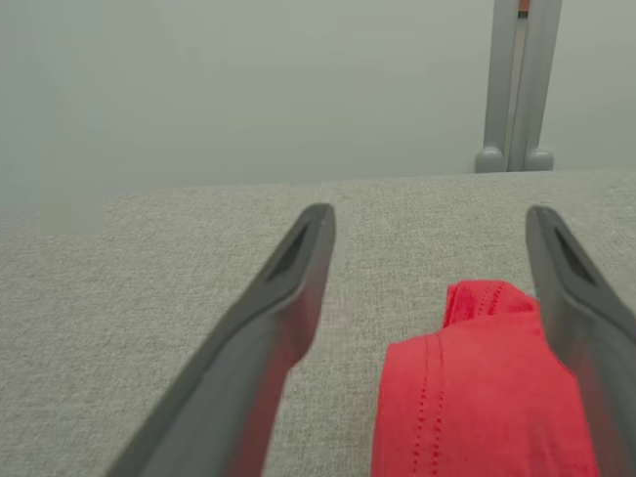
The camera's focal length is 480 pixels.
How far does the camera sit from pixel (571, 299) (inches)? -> around 2.9 inches
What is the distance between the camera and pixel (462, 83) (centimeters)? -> around 57.4 centimeters
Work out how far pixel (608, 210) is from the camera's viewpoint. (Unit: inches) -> around 10.5 inches
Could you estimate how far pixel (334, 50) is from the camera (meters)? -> around 0.568 meters
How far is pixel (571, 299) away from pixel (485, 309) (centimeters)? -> around 11.3 centimeters
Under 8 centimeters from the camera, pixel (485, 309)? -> no
